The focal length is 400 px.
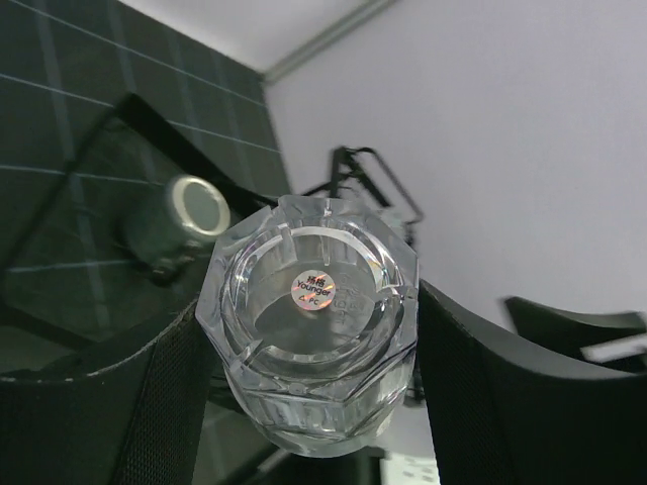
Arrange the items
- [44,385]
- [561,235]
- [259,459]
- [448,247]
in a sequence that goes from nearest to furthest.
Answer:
1. [44,385]
2. [259,459]
3. [561,235]
4. [448,247]

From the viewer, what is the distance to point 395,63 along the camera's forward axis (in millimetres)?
772

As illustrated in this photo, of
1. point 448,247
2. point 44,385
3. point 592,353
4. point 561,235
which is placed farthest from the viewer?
point 448,247

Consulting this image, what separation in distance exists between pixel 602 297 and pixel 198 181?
2.047 ft

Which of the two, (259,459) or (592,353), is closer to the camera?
(592,353)

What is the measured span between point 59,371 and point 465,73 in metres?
0.779

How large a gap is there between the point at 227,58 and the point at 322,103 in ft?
0.705

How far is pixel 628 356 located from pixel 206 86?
0.717 m

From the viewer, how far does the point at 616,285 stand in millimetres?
608

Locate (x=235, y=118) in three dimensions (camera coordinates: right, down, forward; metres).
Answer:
(-0.171, -0.242, 0.759)

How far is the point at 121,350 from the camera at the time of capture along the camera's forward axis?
0.086 metres

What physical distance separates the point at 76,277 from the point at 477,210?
24.31 inches

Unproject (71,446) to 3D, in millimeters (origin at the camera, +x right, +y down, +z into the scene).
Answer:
(-39, 31, 61)

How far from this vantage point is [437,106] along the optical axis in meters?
0.736

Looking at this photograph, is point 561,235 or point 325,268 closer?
point 325,268

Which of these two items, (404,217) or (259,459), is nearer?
(259,459)

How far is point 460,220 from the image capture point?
722 millimetres

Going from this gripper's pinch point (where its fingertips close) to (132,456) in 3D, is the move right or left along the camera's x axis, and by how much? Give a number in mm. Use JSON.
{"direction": "left", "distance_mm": 35}

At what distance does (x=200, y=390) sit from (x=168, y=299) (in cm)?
42.0

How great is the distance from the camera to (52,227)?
415 mm

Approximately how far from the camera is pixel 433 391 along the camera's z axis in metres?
0.121

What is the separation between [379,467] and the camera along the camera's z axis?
0.505 meters

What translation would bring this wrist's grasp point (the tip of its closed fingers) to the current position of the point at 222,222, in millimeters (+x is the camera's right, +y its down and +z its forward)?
(-118, -44, 325)

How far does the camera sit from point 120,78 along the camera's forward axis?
557mm

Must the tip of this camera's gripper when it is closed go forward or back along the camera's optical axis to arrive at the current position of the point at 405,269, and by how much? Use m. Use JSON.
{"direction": "back", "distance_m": 0.034}

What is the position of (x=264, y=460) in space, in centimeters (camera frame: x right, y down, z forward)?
(-8.5, 30.5, 55.6)

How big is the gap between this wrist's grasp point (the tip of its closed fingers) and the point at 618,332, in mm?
299
